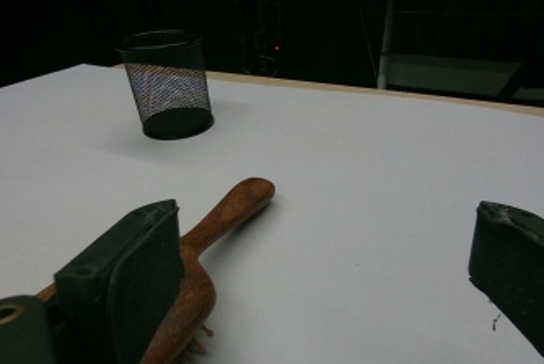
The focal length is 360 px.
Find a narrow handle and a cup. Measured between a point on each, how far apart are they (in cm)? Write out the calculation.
Narrow handle: pixel (248, 198), depth ≈ 25.7 cm
Cup: pixel (162, 53), depth ≈ 34.1 cm
Gap in the image plane ≈ 16.9 cm
Depth gap = 34.1 - 25.7 = 8.4 cm
Distance = sqrt(gap in the image plane^2 + depth gap^2) = sqrt(16.9^2 + 8.4^2) = 18.9 cm
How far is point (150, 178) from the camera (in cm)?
32.6
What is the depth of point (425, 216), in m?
0.269
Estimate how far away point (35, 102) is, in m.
0.504
